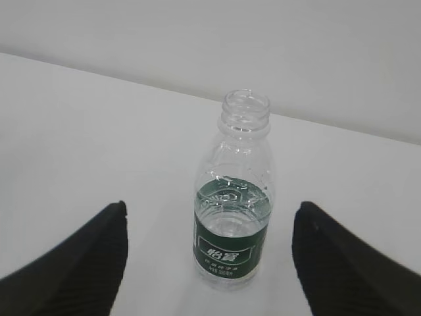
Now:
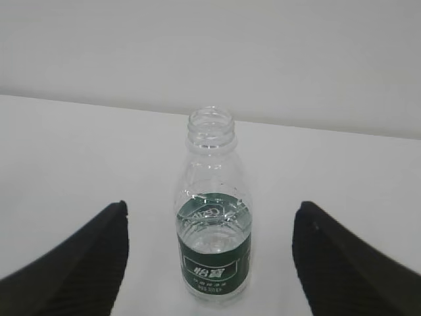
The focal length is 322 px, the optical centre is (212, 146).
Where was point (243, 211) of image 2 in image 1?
[262, 201]
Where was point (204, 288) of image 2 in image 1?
[215, 270]
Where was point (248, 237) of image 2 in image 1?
[266, 226]
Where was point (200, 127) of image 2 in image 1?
[235, 108]
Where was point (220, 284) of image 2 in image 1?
[232, 268]
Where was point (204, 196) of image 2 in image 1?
[229, 179]
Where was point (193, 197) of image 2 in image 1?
[217, 178]
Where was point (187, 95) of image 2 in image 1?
[213, 79]
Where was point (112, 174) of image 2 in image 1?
[131, 148]
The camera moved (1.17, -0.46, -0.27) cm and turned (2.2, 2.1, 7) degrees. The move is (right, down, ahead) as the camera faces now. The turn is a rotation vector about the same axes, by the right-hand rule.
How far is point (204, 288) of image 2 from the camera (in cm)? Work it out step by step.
In image 1: (215, 270)
Lens distortion: small
With the camera's turn undone = (215, 270) rotated by (-2.2, -2.1, -7) degrees = (219, 284)
Shift in x = 219 − 204 = 15 px
Pixels from centre = 219 − 212 = 7 px
Depth = (focal length × move right − pixels from centre × move ahead) ÷ shift = (322 × 1.17 − 7 × (-0.27)) ÷ 15 = (376.74 − (-1.89)) ÷ 15 = 378.63 ÷ 15 = 25.2 cm
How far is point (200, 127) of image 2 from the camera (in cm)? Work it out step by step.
In image 1: (235, 108)
Lens distortion: small
With the camera's turn undone = (235, 108) rotated by (-2.2, -2.1, -7) degrees = (219, 119)
Shift in x = 219 − 200 = 19 px
Pixels from centre = 219 − 212 = 7 px
Depth = (focal length × move right − pixels from centre × move ahead) ÷ shift = (322 × 1.17 − 7 × (-0.27)) ÷ 19 = (376.74 − (-1.89)) ÷ 19 = 378.63 ÷ 19 = 19.9 cm
